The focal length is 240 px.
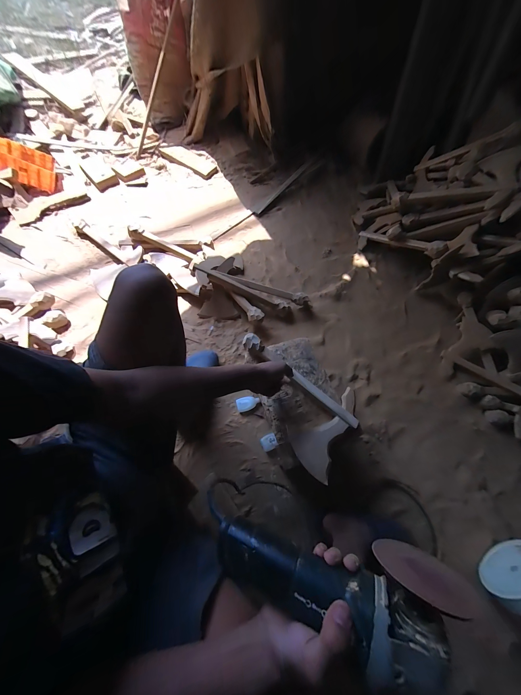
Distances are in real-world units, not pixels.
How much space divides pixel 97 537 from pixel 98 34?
2606 millimetres

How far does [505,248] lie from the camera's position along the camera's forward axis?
82.6 centimetres

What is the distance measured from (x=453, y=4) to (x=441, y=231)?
704 millimetres

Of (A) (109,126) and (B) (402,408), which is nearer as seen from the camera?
(B) (402,408)

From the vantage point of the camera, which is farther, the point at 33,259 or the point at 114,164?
the point at 114,164

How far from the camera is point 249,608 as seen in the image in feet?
1.121

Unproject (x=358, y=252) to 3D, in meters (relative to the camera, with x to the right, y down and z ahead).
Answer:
(0.447, -0.432, 1.114)

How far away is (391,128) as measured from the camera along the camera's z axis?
42.60 inches

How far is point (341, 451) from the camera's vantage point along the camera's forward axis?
2.660ft

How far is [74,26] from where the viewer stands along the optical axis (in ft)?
5.082

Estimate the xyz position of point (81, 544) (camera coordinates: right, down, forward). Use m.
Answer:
(-0.184, 0.203, 0.252)

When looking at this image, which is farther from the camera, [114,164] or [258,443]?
[114,164]

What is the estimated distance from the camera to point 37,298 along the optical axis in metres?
0.814

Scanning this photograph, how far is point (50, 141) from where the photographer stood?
115.2cm

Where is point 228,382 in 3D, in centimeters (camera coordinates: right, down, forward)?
(-6.3, 7.0, 48.6)

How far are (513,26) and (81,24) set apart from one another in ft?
7.497

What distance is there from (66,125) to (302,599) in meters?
1.934

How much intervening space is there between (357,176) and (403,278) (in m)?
0.621

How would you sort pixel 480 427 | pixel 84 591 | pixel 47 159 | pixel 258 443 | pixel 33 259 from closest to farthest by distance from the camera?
pixel 84 591 < pixel 258 443 < pixel 480 427 < pixel 33 259 < pixel 47 159

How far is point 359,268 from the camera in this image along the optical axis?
3.562 feet

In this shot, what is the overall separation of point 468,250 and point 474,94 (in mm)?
709

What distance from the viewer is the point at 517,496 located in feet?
2.572

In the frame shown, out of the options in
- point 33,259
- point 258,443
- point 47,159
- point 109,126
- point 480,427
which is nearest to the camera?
point 258,443
